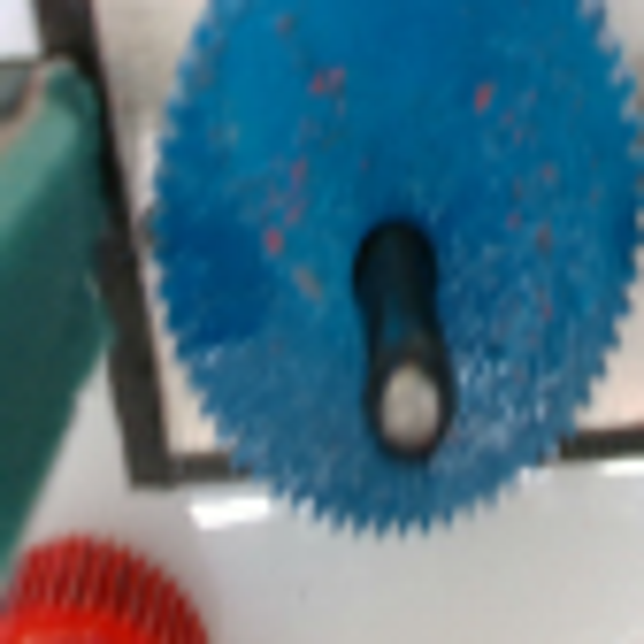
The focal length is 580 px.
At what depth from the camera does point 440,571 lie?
37.3 cm

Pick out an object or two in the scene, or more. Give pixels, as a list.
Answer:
- red gear (88, 594)
- blue gear (325, 210)

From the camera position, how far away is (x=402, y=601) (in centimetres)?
37.9
